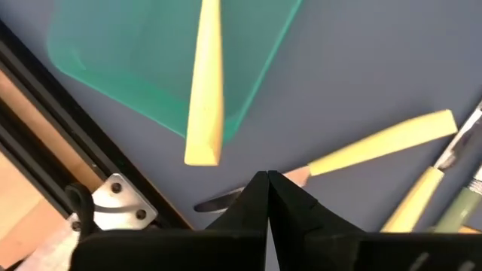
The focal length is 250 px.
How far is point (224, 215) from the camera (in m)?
0.066
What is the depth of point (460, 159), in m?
0.201
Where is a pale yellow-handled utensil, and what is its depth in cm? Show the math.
Pixel: (206, 104)
Endpoints: (192, 81), (222, 84)
Size in pixels = √((222 - 192)² + (84 - 81)²) = 30 px
Real size ≈ 1.8 cm
Distance = focal length · real size / size in pixels = 250 · 1.8 / 30 = 15.0 cm
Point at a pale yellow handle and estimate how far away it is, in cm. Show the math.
Pixel: (404, 218)
Endpoints: (405, 196), (423, 209)
Size in pixels = √((423 - 405)² + (209 - 196)²) = 22 px
Real size ≈ 1.7 cm
Distance = focal length · real size / size in pixels = 250 · 1.7 / 22 = 19.3 cm
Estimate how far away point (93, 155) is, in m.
0.210
